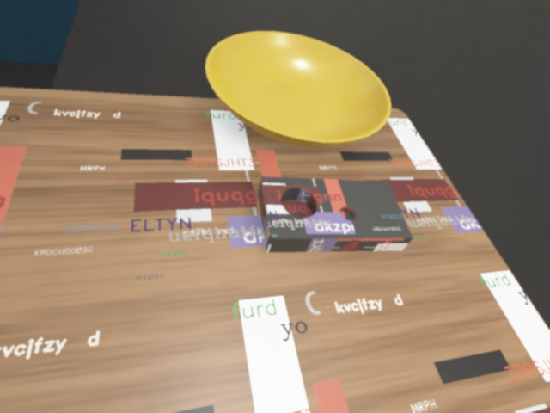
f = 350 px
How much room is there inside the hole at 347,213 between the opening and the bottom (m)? 0.006
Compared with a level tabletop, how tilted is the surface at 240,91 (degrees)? 26
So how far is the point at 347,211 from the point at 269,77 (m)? 0.185
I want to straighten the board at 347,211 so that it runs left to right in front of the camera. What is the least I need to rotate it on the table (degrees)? 8
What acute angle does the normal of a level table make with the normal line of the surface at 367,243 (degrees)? 90
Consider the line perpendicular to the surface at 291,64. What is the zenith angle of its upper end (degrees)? 35
